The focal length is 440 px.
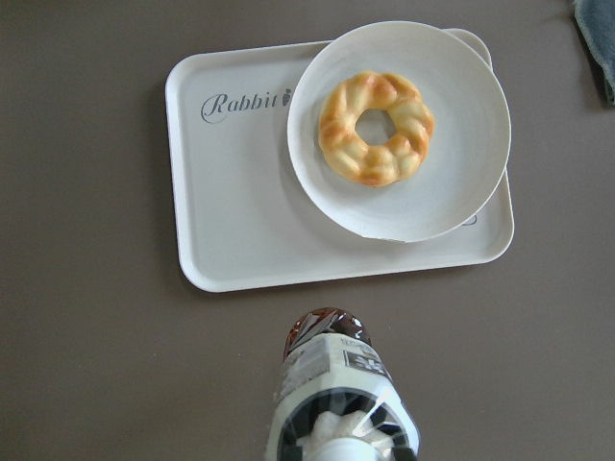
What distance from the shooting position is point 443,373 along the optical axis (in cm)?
41.0

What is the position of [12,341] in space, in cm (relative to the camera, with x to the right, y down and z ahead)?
(-27.5, 10.4, 41.0)

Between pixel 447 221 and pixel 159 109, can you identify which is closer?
pixel 447 221

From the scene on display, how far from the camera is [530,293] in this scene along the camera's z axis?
415 millimetres

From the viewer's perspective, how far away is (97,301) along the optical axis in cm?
41.3

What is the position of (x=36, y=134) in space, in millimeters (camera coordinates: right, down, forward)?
(-261, -90, 425)

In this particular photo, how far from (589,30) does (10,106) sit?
1.857ft

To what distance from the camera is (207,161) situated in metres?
0.422

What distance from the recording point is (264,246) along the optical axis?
1.365 ft

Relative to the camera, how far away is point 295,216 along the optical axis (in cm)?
41.8

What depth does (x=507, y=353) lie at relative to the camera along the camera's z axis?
41.1cm

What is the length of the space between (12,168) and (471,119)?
438mm

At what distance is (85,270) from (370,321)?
0.888 feet

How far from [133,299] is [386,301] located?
9.30 inches

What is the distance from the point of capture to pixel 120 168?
16.63 inches

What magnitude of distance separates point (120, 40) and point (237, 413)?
14.65 inches

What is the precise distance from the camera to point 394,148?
0.394 metres

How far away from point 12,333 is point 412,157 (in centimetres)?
40.1

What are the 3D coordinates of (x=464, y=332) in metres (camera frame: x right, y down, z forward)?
(0.145, 0.096, 0.412)
